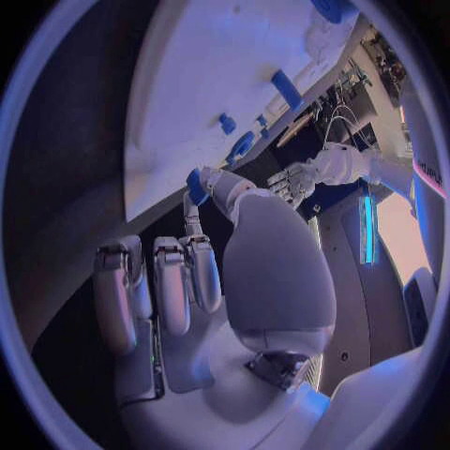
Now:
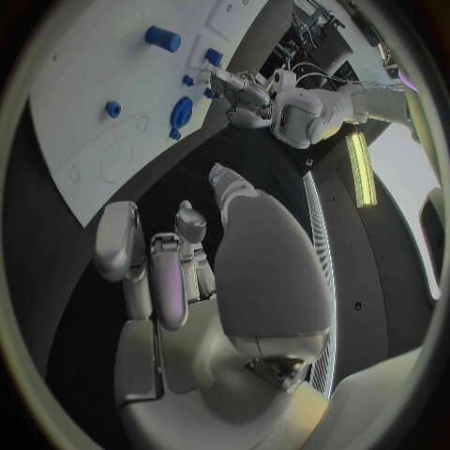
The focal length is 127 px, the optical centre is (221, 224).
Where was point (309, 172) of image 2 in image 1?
[315, 217]
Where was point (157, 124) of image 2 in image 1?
[225, 146]
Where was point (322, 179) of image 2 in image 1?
[326, 228]
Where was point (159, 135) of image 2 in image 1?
[220, 156]
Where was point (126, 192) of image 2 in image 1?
[170, 197]
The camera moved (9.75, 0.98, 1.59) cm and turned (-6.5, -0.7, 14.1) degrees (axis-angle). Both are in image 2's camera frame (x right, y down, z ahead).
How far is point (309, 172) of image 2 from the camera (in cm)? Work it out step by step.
Same point in image 1: (315, 217)
Lens distortion: too large to triangulate
Depth by eye ≈ 231.7 cm
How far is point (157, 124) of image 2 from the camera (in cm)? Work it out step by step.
Same point in image 1: (225, 146)
Lens distortion: too large to triangulate
Depth by eye ≈ 19.3 cm
